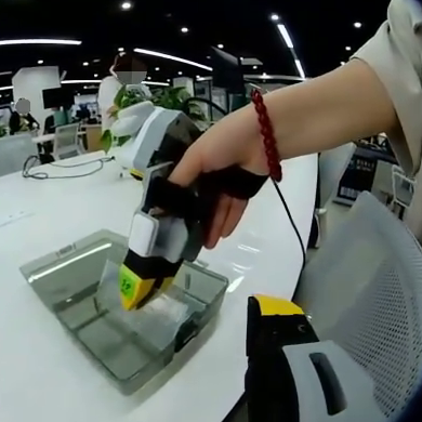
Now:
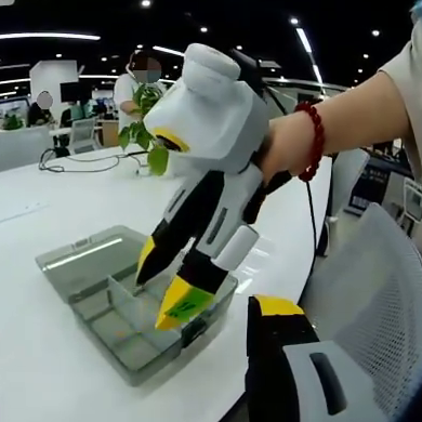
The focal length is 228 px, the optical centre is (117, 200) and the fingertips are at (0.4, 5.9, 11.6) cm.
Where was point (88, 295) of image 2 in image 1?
[73, 303]
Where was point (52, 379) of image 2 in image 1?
[42, 390]
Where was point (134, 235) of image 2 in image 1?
[119, 239]
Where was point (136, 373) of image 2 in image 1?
[127, 382]
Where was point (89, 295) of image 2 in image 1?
[74, 303]
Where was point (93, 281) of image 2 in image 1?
[78, 289]
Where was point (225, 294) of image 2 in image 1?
[216, 294]
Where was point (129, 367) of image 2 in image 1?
[118, 376]
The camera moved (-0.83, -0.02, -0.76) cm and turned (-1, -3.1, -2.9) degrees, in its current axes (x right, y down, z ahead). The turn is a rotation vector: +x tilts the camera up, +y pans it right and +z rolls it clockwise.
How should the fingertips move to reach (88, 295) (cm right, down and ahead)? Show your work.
Same point in image 1: (73, 303)
Lens distortion: too large to triangulate
Depth by eye ≈ 24.6 cm
Right of the camera ≈ -3.4 cm
Down from the camera ≈ 11.1 cm
From the fingertips = (right, down, depth) - fingertips = (-3.4, 11.1, 24.6) - (0.4, 5.9, 11.6) = (-3.8, 5.2, 13.0) cm
Would the fingertips close on that exact spot? no
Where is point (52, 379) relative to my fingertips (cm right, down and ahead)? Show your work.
Same point in image 1: (42, 390)
Lens distortion: too large to triangulate
Depth by eye ≈ 17.0 cm
Right of the camera ≈ -6.5 cm
Down from the camera ≈ 18.0 cm
From the fingertips = (right, down, depth) - fingertips = (-6.5, 18.0, 17.0) - (0.4, 5.9, 11.6) = (-6.9, 12.1, 5.4) cm
Would the fingertips close on that exact spot? no
